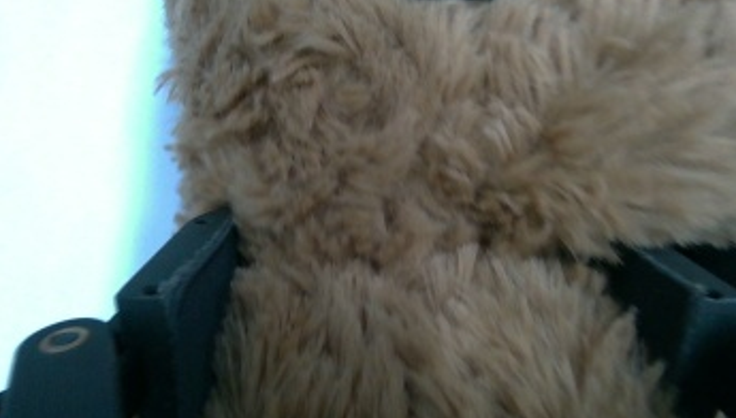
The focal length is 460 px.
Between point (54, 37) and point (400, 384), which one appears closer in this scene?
point (400, 384)

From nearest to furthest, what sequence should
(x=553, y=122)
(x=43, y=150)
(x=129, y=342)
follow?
1. (x=129, y=342)
2. (x=553, y=122)
3. (x=43, y=150)

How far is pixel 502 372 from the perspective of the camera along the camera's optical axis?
77 millimetres

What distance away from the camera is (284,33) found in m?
0.09

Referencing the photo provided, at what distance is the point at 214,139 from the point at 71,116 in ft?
0.41

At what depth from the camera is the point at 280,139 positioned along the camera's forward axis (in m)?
0.09

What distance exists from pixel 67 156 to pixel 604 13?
18.4cm

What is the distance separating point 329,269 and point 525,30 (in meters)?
0.06

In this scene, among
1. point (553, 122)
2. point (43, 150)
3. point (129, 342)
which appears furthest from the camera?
point (43, 150)

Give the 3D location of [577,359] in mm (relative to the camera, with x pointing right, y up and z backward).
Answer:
(35, -25, -78)

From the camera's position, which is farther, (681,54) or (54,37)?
(54,37)

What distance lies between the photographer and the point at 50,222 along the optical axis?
0.17 meters

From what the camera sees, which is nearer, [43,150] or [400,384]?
[400,384]

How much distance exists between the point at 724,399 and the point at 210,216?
0.298 feet

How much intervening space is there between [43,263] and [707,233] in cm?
20.0

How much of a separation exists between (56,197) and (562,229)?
0.582 ft

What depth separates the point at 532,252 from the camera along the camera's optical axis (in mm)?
85

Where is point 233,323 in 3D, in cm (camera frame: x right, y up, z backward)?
(-2.4, -2.0, -8.2)

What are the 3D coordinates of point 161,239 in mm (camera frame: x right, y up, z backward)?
(-77, -12, -172)

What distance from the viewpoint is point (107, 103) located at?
0.18m

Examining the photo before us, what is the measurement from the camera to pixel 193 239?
8.0cm

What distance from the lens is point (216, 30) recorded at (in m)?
0.09

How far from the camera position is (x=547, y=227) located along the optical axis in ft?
0.28
